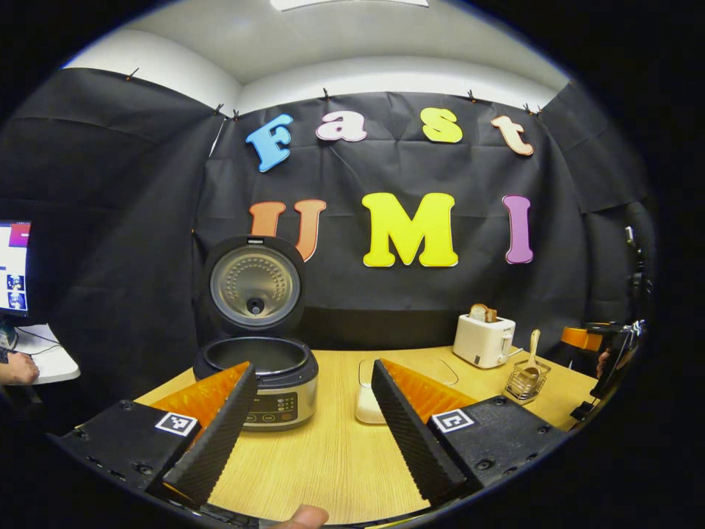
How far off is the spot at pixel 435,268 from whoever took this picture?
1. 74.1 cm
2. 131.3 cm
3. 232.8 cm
1. 74.1 cm
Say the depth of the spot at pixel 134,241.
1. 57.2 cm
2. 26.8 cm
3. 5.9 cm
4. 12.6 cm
1. 57.2 cm
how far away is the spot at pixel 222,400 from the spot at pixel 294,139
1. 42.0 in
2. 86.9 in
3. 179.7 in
1. 42.0 in
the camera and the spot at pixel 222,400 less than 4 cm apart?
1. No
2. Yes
1. No
